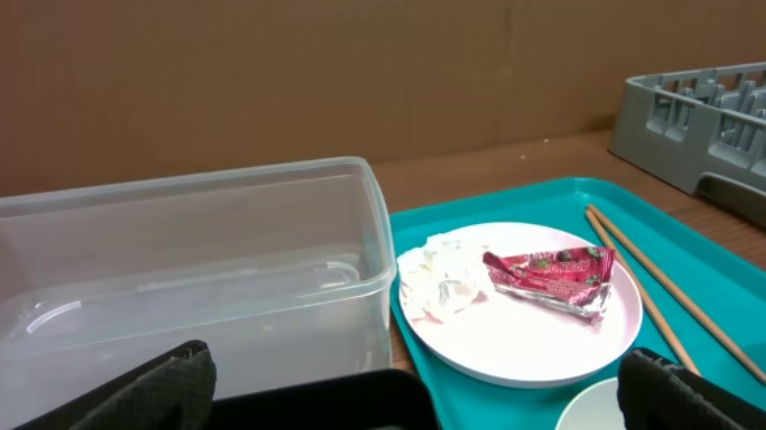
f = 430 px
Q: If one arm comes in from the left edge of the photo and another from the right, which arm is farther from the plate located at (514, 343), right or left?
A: left
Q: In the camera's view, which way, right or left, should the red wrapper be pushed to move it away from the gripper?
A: right
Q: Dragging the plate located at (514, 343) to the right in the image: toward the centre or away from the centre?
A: away from the centre
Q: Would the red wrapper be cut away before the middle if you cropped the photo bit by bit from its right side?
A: yes
